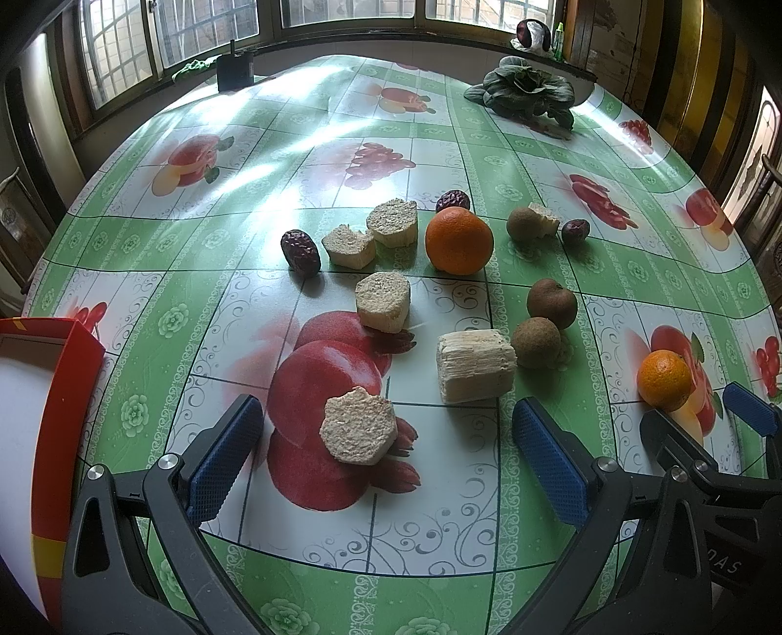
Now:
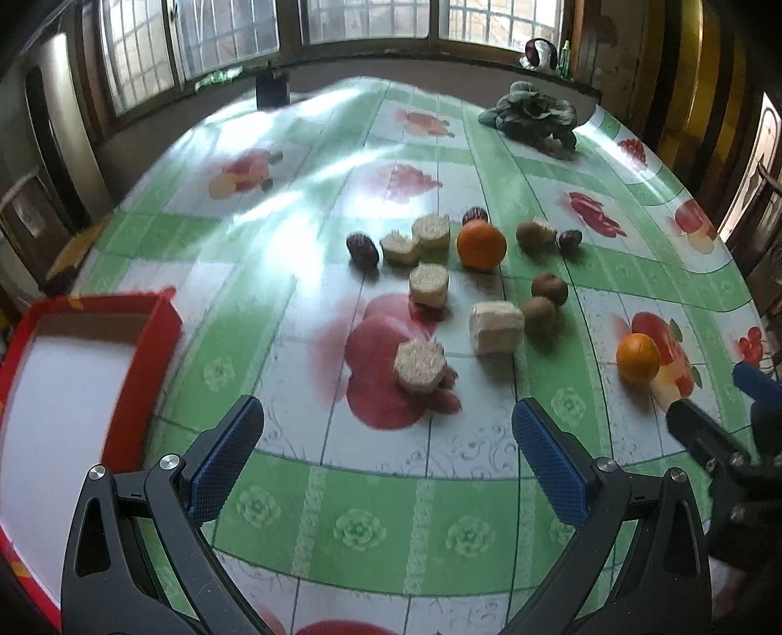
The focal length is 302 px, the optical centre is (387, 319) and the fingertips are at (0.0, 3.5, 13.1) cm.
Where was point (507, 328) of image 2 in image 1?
[490, 372]
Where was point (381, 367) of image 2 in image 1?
[310, 422]
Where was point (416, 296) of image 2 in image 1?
[364, 317]
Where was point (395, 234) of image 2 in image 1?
[343, 230]
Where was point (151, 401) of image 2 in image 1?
[76, 443]
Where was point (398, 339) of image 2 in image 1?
[334, 383]
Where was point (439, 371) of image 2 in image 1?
[384, 441]
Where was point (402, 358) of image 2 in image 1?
[331, 420]
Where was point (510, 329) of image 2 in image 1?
[494, 373]
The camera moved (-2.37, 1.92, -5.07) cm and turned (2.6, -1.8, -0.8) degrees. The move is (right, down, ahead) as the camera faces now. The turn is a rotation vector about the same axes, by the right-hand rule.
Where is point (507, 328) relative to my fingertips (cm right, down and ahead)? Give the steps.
Same point in image 1: (490, 372)
Lens distortion: small
With the camera's turn undone = (490, 372) rotated by (-2.6, 1.8, 0.8) degrees = (501, 388)
Disparity in y = 388 − 328 = 60 px
Pixels from centre = 388 − 319 = 69 px
Depth = (focal length × move down − pixels from centre × move ahead) ÷ disparity = (302 × 1.92 − 69 × (-5.07)) ÷ 60 = (579.84 − (-349.83)) ÷ 60 = 929.67 ÷ 60 = 15.5 cm
Right of the camera ≈ 6.5 cm
Down from the camera ≈ 0.5 cm
From the fingertips = (right, down, depth) − fingertips = (6.5, 0.5, 15.5) − (0.0, 3.5, 13.1) = (6.5, -3.0, 2.4) cm
Would closing now pinch that exact spot? no
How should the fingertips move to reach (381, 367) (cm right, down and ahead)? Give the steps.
Same point in image 1: (310, 422)
Lens distortion: small
With the camera's turn undone = (310, 422) rotated by (-2.6, 1.8, 0.8) degrees = (317, 436)
Disparity in y = 436 − 367 = 69 px
Pixels from centre = 436 − 319 = 117 px
Depth = (focal length × move down − pixels from centre × move ahead) ÷ disparity = (302 × 1.92 − 117 × (-5.07)) ÷ 69 = (579.84 − (-593.19)) ÷ 69 = 1173.03 ÷ 69 = 17.0 cm
Right of the camera = (x − centre x) × depth ÷ focal length = (381 − 387) × 17.0 ÷ 302 = -0.3 cm
Down from the camera = (y − centre y) × depth ÷ focal length = (367 − 319) × 17.0 ÷ 302 = 2.7 cm
From the fingertips = (right, down, depth) − fingertips = (-0.3, 2.7, 17.0) − (0.0, 3.5, 13.1) = (-0.3, -0.8, 3.9) cm
Would closing now pinch that exact spot? no
